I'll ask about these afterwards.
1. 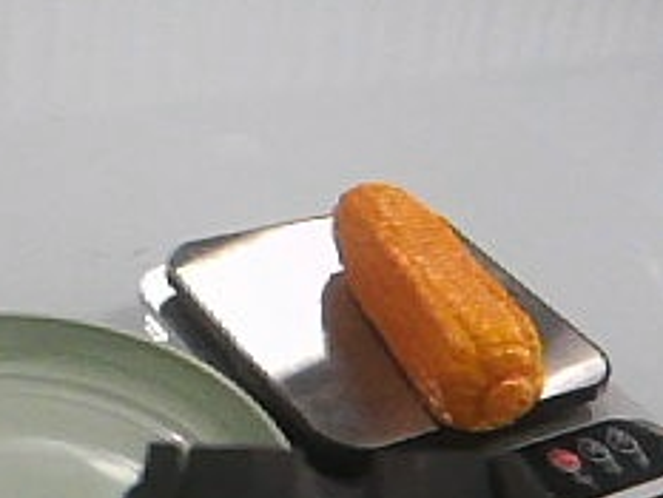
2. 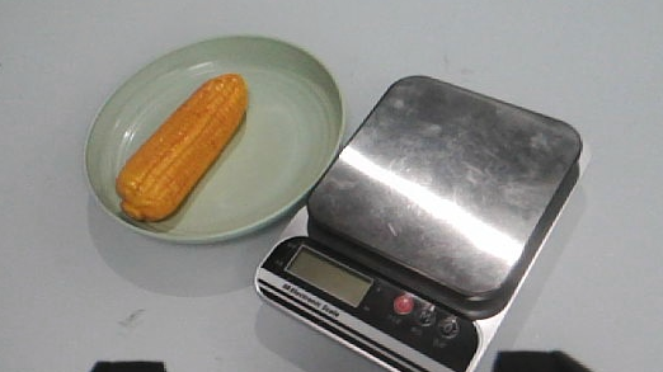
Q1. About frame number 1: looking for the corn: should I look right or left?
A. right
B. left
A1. A

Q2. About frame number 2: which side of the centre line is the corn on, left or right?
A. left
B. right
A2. A

